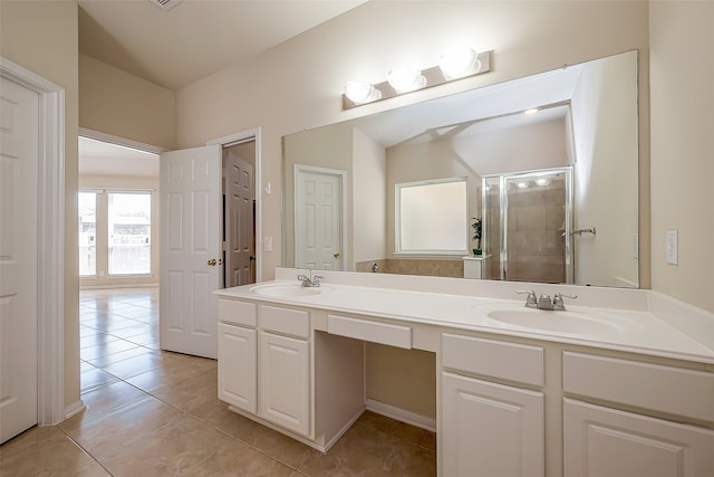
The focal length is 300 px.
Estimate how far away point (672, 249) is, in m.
1.099
